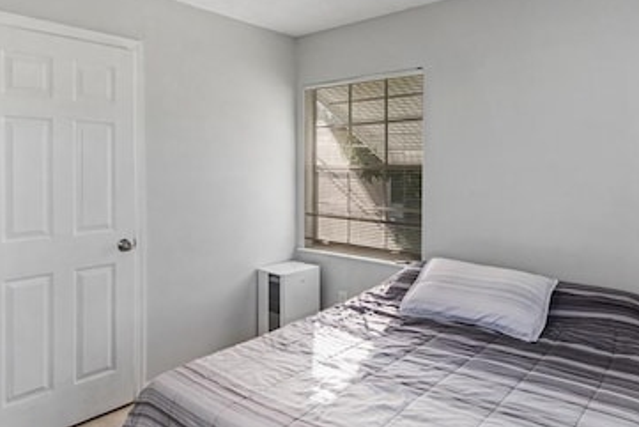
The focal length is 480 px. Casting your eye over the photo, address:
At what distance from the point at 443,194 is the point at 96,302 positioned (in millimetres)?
2162

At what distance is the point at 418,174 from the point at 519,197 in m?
0.70

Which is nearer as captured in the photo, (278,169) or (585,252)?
(585,252)

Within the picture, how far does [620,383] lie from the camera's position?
1844mm

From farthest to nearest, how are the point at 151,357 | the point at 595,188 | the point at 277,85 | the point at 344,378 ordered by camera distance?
1. the point at 277,85
2. the point at 151,357
3. the point at 595,188
4. the point at 344,378

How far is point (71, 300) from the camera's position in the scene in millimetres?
2621

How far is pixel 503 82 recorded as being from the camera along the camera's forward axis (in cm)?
281

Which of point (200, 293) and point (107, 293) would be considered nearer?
point (107, 293)

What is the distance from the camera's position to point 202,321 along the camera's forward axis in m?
3.33

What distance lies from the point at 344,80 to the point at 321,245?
1324 millimetres

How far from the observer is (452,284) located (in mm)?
2559

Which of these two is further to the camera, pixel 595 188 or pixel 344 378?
pixel 595 188

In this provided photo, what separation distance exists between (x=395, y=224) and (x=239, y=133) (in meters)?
1.29

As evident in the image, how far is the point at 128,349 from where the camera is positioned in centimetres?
291

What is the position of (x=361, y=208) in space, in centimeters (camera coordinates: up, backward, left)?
(5, -366, -31)

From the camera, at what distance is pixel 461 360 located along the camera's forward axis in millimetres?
2058

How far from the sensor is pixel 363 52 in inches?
134

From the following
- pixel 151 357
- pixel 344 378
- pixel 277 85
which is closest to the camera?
pixel 344 378

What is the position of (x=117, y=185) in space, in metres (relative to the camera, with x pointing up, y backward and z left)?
(0.17, -2.76, 1.17)

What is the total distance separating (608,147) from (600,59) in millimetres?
461

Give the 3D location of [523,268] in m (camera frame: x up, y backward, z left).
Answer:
(-0.30, -2.83, -1.15)

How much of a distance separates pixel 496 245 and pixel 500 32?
1250 mm

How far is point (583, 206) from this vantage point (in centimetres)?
261
